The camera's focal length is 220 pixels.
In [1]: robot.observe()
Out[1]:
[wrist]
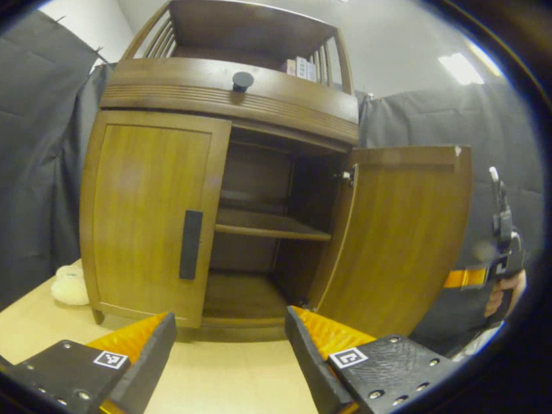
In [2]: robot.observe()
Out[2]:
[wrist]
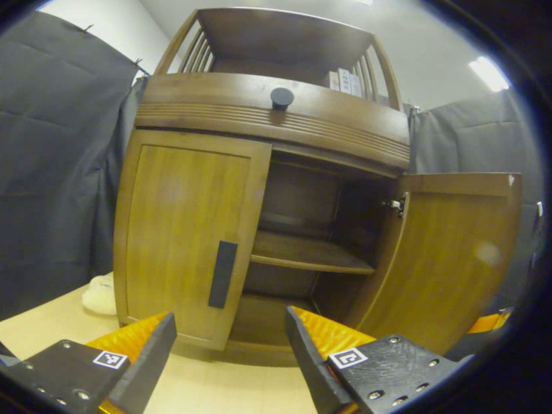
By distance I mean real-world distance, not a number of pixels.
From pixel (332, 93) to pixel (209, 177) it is 29.8 cm.
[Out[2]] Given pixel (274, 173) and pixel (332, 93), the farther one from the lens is pixel (274, 173).
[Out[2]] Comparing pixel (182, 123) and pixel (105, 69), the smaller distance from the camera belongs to pixel (182, 123).
